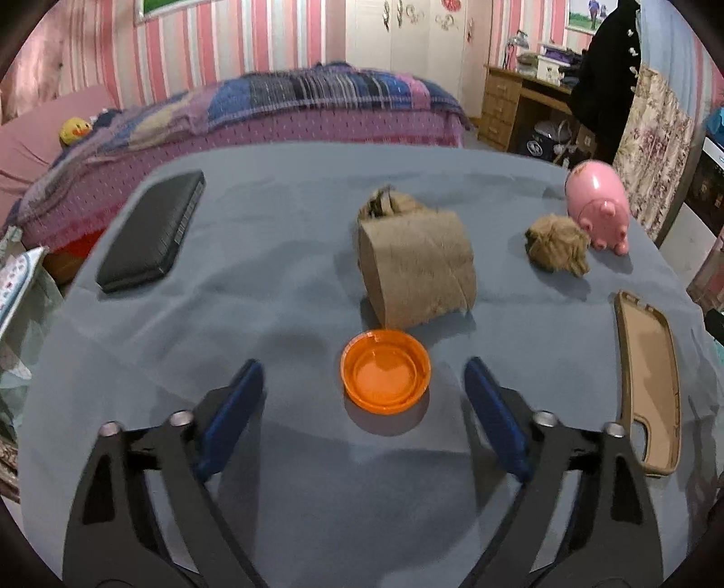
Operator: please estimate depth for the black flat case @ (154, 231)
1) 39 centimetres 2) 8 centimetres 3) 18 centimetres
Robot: 3) 18 centimetres
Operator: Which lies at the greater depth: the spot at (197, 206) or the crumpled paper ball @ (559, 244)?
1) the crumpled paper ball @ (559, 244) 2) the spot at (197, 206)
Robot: 2) the spot at (197, 206)
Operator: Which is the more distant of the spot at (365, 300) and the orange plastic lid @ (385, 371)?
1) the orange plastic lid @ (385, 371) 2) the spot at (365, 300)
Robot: 2) the spot at (365, 300)
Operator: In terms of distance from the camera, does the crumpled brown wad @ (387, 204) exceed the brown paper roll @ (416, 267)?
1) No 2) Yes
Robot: 2) Yes
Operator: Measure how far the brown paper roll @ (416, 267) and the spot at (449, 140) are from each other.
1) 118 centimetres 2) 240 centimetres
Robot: 1) 118 centimetres
